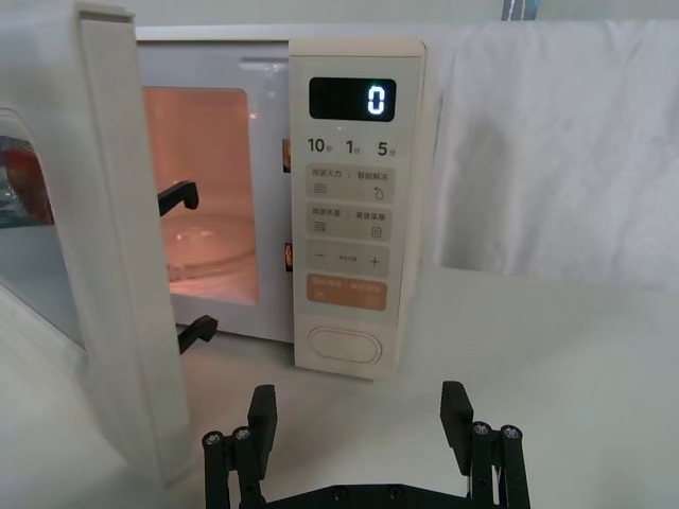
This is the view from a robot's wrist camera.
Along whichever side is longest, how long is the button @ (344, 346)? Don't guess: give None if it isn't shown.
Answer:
Roughly 2.2 inches.
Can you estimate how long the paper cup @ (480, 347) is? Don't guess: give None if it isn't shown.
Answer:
None
